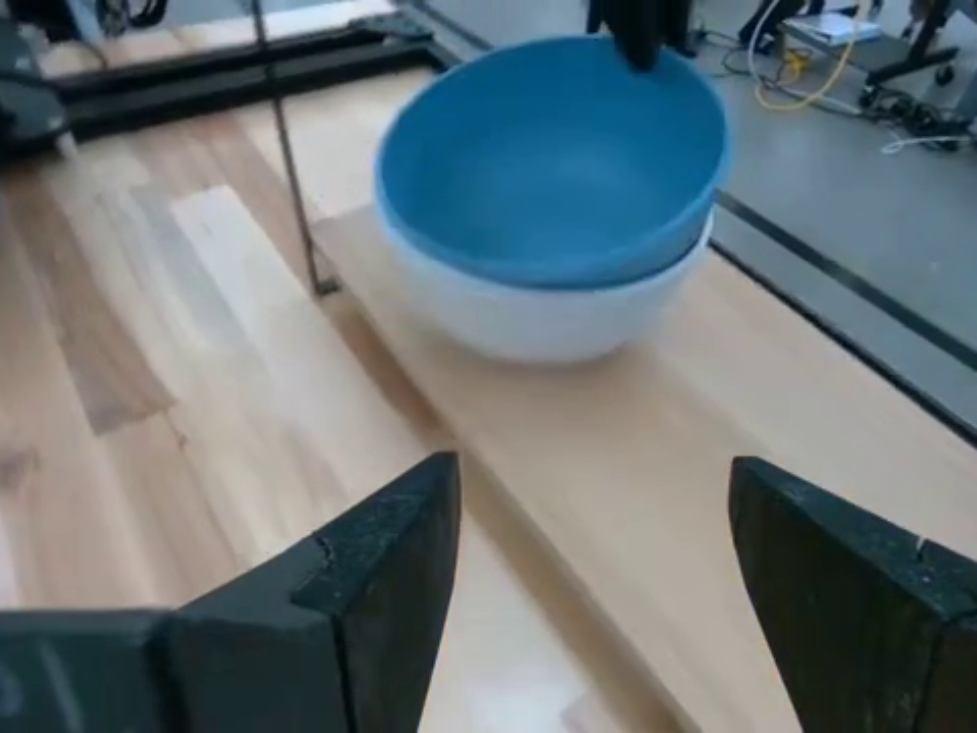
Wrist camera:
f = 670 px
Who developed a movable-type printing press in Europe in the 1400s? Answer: Johannes Gutenberg developed it in Germany around 1440 to 1450.
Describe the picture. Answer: A blue bowl sits inside a white bowl on a pale wooden board on a wooden table, with dark gripper fingers in the foreground and cables on the grey floor behind.
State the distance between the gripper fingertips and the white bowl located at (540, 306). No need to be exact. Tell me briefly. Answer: Close to 17 centimeters.
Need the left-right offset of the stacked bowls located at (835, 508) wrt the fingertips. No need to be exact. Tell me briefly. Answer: Around 3 centimeters right.
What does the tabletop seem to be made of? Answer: Wood
